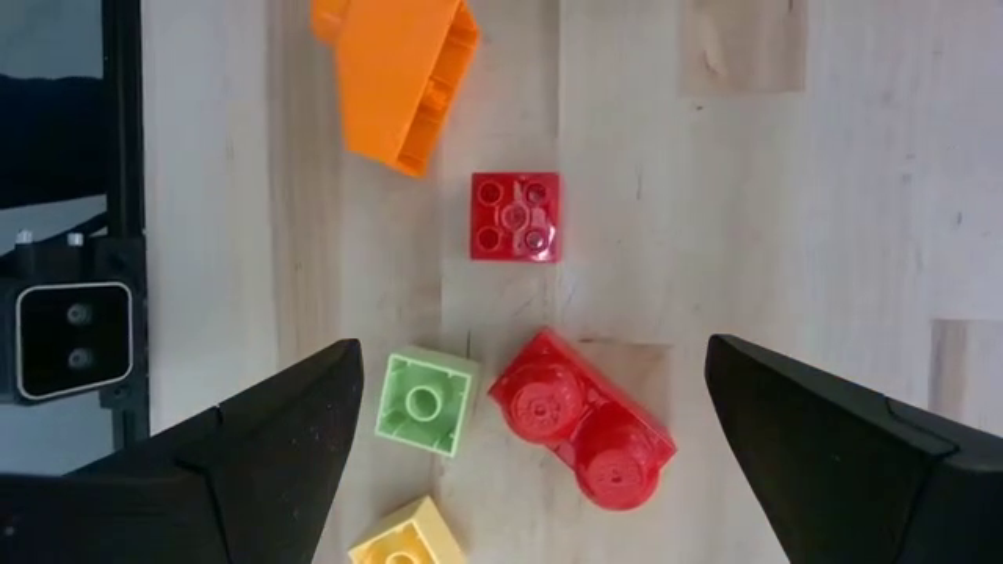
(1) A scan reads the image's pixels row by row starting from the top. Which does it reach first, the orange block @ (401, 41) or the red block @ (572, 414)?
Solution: the orange block
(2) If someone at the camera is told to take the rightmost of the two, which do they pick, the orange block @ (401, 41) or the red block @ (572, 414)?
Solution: the red block
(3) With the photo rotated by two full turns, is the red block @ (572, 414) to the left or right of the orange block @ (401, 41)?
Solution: right
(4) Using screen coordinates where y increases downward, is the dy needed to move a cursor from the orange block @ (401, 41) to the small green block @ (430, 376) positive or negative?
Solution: positive
